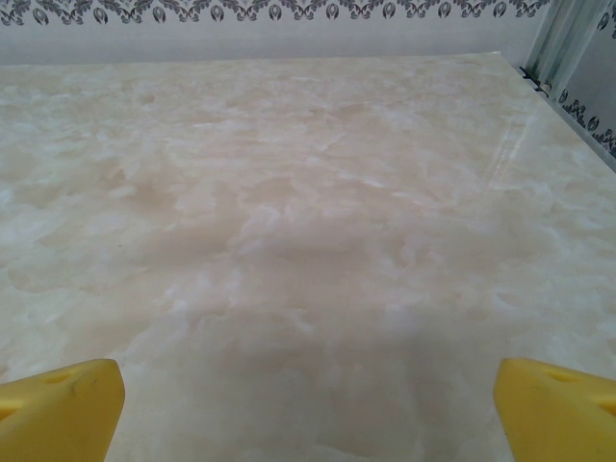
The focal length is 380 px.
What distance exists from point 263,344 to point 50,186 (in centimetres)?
20.0

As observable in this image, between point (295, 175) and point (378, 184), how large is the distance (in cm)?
6.0

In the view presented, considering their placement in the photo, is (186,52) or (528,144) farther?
(186,52)

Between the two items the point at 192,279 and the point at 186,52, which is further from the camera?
the point at 186,52

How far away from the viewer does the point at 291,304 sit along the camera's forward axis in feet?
0.661

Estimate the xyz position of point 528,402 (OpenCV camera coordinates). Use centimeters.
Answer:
(4.8, 3.6, 8.1)

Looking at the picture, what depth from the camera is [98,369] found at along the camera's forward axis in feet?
0.276

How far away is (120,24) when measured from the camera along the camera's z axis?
0.391m

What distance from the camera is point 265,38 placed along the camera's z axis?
0.410 metres

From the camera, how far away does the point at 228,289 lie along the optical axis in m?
0.208

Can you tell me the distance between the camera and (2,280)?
21.1cm

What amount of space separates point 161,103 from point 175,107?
1.7 centimetres

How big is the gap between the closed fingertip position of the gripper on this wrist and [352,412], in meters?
0.085

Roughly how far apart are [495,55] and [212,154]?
0.343 meters

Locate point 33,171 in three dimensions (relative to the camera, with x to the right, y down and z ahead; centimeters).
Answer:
(-20.4, -4.7, 27.7)

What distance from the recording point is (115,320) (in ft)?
0.638

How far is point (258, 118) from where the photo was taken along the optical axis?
32.7 centimetres

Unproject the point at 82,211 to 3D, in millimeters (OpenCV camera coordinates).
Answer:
(-150, -16, 249)

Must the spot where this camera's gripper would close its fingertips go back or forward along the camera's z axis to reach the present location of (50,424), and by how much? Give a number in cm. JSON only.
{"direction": "back", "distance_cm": 2.4}

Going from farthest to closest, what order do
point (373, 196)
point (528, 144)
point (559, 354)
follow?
point (528, 144), point (373, 196), point (559, 354)

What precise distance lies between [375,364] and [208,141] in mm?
217

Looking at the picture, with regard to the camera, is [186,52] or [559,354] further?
[186,52]

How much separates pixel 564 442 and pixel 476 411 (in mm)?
105

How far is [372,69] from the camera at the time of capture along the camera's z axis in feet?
1.294

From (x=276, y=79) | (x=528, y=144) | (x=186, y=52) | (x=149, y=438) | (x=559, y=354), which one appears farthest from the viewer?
(x=186, y=52)

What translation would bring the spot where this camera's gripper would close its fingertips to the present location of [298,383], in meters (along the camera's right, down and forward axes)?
(-0.005, 0.033, 0.080)

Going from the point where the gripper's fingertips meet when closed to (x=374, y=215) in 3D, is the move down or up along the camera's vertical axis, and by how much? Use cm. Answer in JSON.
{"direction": "up", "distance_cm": 4.8}
